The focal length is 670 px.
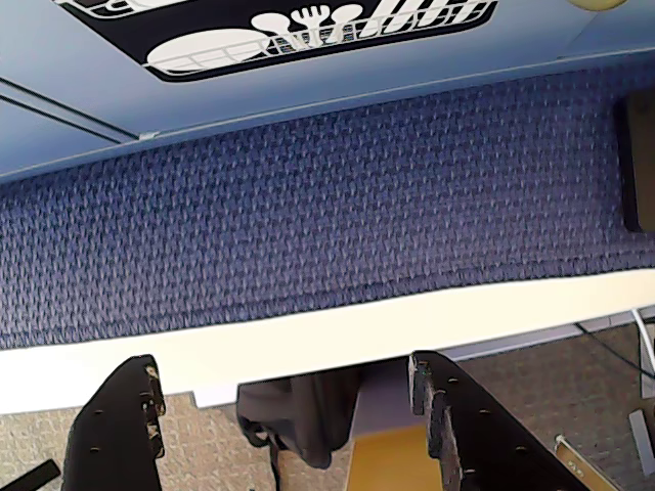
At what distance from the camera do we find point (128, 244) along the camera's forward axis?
0.259 m

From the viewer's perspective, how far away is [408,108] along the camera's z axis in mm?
251

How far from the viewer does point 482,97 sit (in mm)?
249

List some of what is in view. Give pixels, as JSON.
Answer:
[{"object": "blue mat", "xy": [328, 205]}]

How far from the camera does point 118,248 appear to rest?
260mm

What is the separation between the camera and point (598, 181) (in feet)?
0.823

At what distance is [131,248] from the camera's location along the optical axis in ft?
0.852
